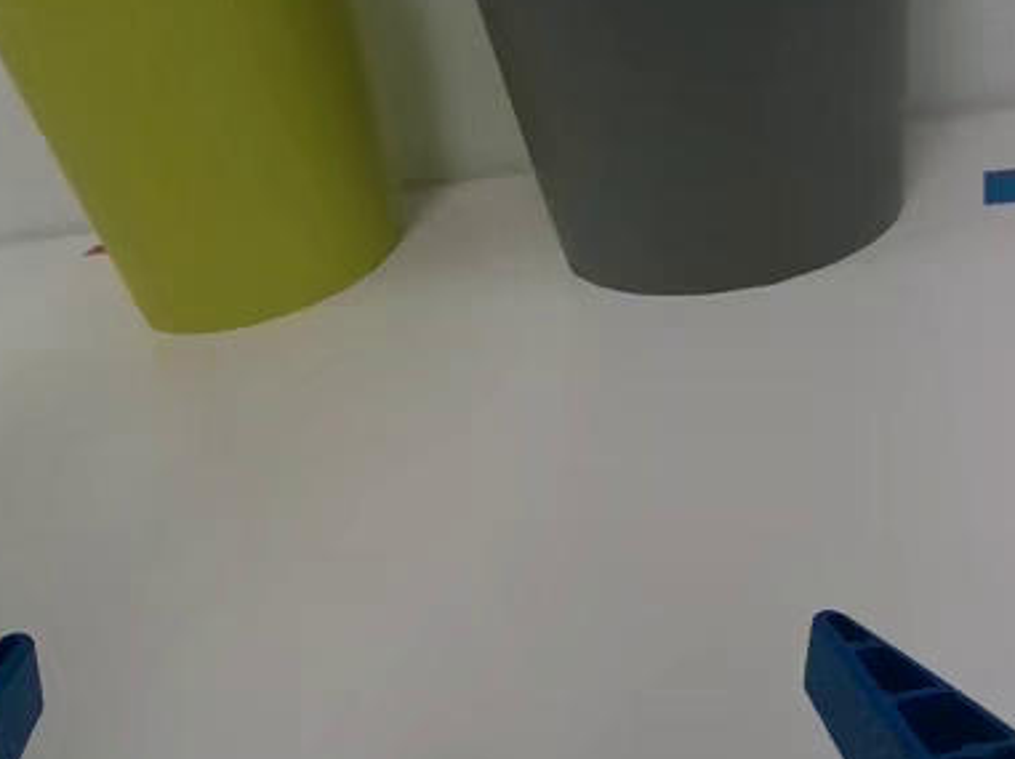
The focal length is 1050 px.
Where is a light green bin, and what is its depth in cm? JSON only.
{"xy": [206, 97], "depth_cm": 48.7}
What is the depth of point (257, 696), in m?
0.30
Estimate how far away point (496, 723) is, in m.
0.27
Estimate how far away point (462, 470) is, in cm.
37.5
